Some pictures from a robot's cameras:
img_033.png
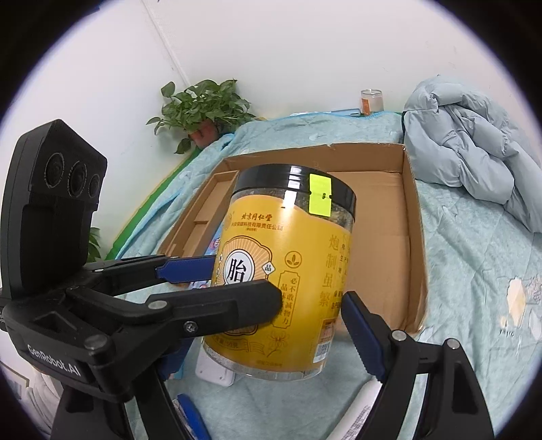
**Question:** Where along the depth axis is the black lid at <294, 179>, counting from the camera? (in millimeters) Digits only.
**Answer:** 97

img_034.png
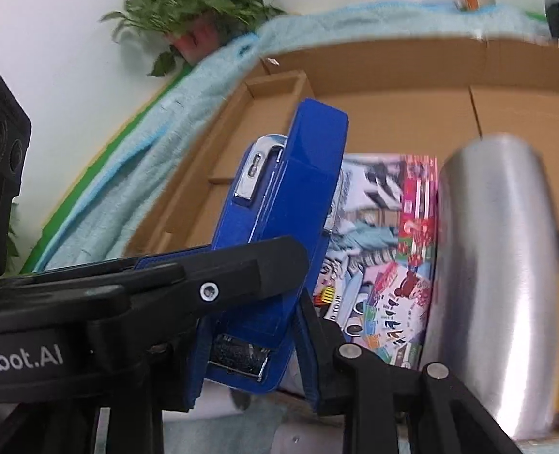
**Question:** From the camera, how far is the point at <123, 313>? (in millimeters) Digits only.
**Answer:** 54

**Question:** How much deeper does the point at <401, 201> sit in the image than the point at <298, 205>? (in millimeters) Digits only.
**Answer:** 84

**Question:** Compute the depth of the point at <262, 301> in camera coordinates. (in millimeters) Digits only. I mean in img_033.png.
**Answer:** 78

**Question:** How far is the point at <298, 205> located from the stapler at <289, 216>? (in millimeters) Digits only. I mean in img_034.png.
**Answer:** 6

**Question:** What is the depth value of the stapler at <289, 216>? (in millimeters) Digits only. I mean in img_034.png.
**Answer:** 115

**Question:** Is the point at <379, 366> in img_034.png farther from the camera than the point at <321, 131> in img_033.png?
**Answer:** Nope.

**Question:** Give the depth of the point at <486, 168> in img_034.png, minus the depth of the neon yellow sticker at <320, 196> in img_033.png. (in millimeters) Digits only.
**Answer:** 38

